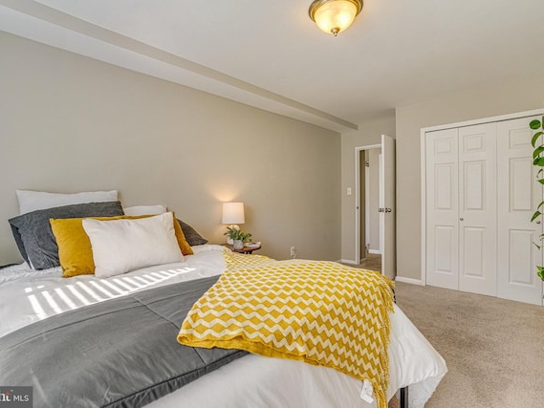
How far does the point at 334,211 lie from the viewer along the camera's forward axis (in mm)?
4900

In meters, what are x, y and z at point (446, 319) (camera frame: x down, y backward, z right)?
(1.10, -2.65, 1.66)

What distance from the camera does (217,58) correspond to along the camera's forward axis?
252cm

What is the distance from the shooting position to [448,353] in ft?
6.82

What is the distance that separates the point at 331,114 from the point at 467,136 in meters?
1.76

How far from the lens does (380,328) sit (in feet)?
4.10

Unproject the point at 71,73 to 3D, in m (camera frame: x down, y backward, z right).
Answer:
(-1.03, -2.21, -1.58)

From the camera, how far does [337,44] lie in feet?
7.61

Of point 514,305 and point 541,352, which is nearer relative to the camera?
point 541,352

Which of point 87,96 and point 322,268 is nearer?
point 322,268

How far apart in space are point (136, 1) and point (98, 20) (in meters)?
0.40

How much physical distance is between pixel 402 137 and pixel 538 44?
5.48 feet

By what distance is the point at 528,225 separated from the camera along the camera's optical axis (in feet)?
9.99

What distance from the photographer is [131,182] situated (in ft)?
8.31

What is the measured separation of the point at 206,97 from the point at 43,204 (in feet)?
6.13

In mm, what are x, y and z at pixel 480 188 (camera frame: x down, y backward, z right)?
(-183, -3339, 2488)

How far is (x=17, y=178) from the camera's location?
1981mm

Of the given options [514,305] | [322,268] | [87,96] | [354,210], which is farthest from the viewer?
[354,210]

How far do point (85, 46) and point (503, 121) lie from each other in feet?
13.7

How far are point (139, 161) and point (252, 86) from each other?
58.0 inches

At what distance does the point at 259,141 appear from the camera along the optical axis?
3.68 m

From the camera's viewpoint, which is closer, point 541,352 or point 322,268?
point 322,268

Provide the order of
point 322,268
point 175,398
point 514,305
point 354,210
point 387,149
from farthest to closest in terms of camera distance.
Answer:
point 354,210, point 387,149, point 514,305, point 322,268, point 175,398
